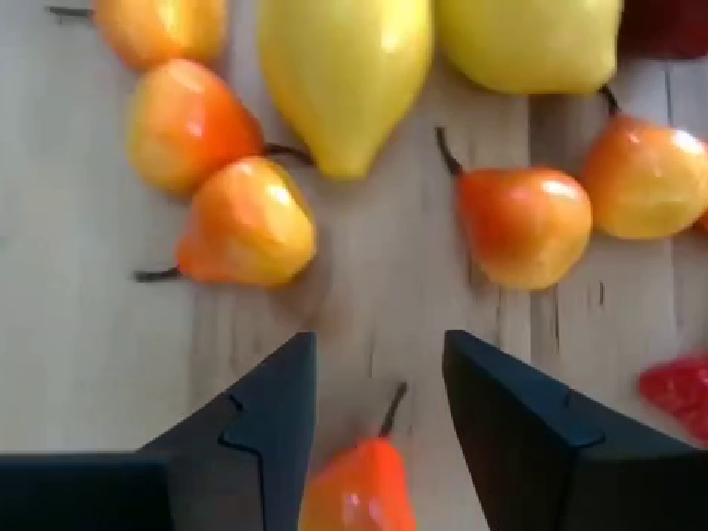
Prompt: The point at 705,404 is how far from the camera?
a. 12.1cm
b. 17.3cm
c. 8.4cm
d. 24.9cm
Response: a

Prompt: What's the camera's distance to the point at 245,92?
a. 23.8cm
b. 13.5cm
Response: b

Prompt: which of the point at 247,481 and the point at 93,294 does the camera see from farther away
a. the point at 247,481
b. the point at 93,294
Response: b

Prompt: How much distance separates the camera from the small orange fruit @ 357,487?
a. 11.5cm
b. 24.0cm
Response: a

Prompt: How far away does the point at 615,297 sit from the point where this was shot?
a. 8.2cm
b. 14.0cm
c. 2.8cm
d. 4.8cm
Response: b

Prompt: Give the depth of the point at 27,195 relative to the camera.
a. 26.5cm
b. 6.2cm
c. 3.0cm
d. 12.8cm
Response: d

Prompt: If I'm looking through this camera, how far away is the point at 705,307?
a. 26.9cm
b. 14.2cm
c. 7.5cm
d. 4.0cm
Response: b

